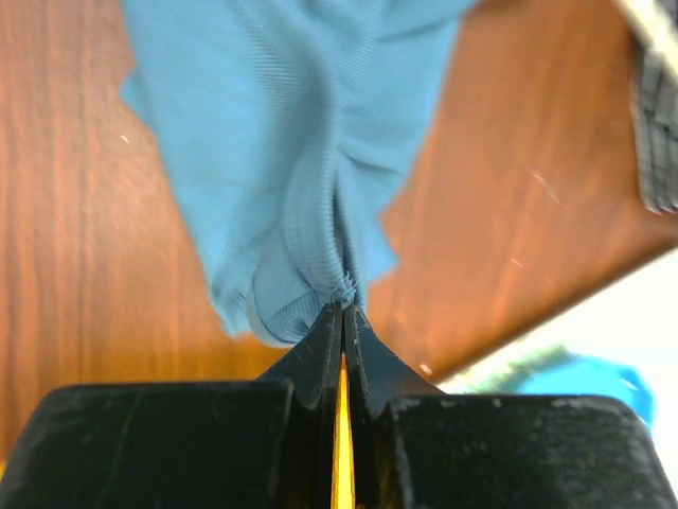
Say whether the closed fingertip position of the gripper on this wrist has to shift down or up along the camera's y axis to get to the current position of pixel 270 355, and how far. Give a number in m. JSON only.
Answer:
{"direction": "down", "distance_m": 0.046}

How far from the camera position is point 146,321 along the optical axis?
0.820 ft

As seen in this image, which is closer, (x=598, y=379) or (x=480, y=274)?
(x=480, y=274)

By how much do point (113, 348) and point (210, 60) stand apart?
0.575 ft

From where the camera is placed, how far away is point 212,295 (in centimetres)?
24.6

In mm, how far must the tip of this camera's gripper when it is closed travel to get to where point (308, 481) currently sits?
93

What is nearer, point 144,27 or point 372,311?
point 144,27

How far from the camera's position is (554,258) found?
1.039 ft

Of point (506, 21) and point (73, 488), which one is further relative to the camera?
point (506, 21)

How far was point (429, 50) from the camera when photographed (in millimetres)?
231

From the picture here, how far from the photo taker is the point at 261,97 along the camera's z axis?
0.199m

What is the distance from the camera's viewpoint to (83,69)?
0.655ft

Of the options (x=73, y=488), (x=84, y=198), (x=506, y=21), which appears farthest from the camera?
(x=506, y=21)

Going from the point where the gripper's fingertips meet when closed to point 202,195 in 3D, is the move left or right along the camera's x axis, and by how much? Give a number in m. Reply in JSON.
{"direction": "left", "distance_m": 0.074}

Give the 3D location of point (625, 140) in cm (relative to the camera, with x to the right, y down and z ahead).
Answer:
(20.1, -8.7, 29.8)

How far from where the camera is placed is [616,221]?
32.1 centimetres

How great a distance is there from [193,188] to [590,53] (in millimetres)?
262

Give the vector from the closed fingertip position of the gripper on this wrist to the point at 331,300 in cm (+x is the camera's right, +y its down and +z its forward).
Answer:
(-0.4, -0.4, -0.6)

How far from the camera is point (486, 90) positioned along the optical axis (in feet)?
0.845

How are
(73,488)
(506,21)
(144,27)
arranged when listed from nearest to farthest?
(73,488)
(144,27)
(506,21)

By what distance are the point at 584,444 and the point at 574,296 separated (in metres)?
0.348

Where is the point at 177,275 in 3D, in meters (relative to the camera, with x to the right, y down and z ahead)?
(-0.100, 0.008, 0.245)

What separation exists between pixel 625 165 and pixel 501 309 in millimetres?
139

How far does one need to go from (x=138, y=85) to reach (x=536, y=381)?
0.328 m

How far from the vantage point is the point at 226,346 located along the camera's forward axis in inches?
10.59

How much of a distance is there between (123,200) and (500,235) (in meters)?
0.242

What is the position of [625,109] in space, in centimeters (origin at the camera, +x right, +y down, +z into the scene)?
(19.6, -10.6, 28.9)
